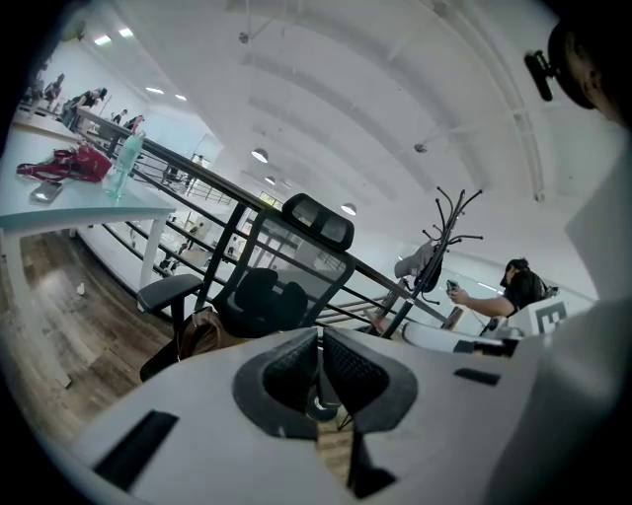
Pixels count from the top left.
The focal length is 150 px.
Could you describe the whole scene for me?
This is a tilted, wide-angle view of a bright indoor space with a white ceiling and a dark railing. A black mesh office chair stands behind a white desk, and another table to the left holds a clear greenish bottle and a red item. A person in a dark cap is on the right near a coat rack, and more people are in the background at the upper left.

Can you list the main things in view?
Office chair, desks, railing, coat rack, bottle, phone, red item, people

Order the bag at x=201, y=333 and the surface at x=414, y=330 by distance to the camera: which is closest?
Should be the surface at x=414, y=330.

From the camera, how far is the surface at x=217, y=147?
3.96 m, roughly.

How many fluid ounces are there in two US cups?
There are 16 US fluid ounces in two US cups.

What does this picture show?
It shows a fisheye view of an open office-like space with white desks, a black mesh chair, a dark railing and several people.

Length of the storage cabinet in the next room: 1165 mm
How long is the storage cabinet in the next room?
The storage cabinet in the next room is 1165 mm long.

